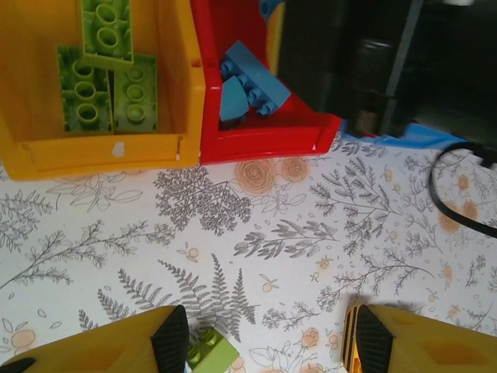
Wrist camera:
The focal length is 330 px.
If I want a cropped picture showing the orange brick at pixel (349, 348) without the green brick at pixel (213, 355), should I cut from the left or right side?
(A) left (B) right
A

Suppose the arm on whichever side of the frame is closer handles the orange brick at pixel (349, 348). Is that the left-side arm?
(A) no (B) yes
A

